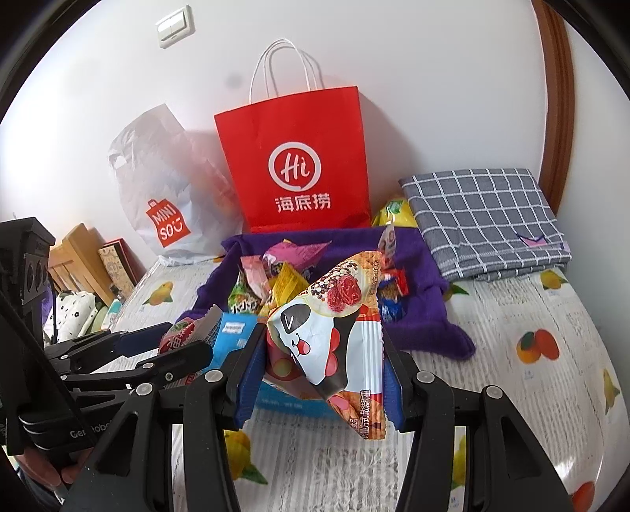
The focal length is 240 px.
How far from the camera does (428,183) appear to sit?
40.6cm

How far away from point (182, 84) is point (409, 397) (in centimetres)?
58.7

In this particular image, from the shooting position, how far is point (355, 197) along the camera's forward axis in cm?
38.2

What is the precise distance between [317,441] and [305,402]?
51 millimetres

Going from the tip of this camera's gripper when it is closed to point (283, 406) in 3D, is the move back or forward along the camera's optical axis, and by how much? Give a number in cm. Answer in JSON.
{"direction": "forward", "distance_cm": 7.7}

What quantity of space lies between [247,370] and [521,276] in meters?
0.425

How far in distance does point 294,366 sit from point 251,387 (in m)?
0.025

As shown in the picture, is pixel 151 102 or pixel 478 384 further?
pixel 151 102

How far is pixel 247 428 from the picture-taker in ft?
0.676

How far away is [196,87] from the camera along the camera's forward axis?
34.1 cm

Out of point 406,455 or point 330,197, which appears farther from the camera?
point 330,197

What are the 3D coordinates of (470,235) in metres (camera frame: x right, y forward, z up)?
(0.251, 0.345, 0.054)

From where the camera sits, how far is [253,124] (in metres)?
0.314

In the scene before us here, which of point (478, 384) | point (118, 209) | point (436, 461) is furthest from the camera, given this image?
point (118, 209)

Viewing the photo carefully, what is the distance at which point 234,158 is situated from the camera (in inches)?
13.93

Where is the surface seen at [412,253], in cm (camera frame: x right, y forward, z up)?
(14.3, 35.9, 2.2)

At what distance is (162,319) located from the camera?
0.349 m

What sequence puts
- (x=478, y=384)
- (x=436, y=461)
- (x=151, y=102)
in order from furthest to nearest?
(x=151, y=102)
(x=478, y=384)
(x=436, y=461)

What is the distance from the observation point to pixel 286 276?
0.301 meters

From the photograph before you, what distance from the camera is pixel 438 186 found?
0.402m

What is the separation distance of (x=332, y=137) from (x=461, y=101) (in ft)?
0.935

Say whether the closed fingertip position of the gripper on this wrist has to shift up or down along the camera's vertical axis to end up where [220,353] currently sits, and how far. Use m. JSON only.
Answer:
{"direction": "down", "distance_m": 0.050}

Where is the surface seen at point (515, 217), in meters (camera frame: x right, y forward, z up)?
(0.381, 0.353, 0.099)

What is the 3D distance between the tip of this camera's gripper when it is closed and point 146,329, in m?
0.144

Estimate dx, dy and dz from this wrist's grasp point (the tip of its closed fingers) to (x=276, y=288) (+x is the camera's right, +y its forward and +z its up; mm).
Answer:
(-53, 160, 12)

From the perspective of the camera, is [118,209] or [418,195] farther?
[118,209]

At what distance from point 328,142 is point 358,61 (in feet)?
0.619
